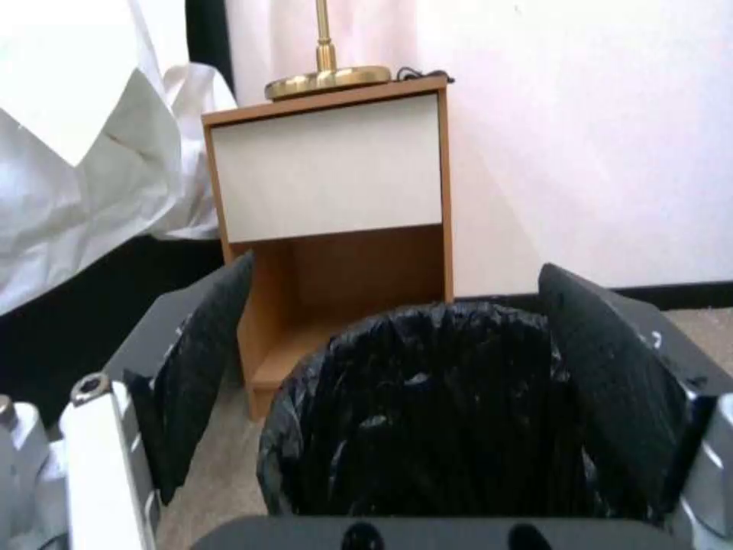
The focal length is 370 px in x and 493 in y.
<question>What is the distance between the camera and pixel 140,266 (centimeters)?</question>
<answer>About 57.0cm</answer>
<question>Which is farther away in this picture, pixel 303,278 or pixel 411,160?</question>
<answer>Pixel 303,278</answer>
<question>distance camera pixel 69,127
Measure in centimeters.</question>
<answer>About 31.6cm</answer>
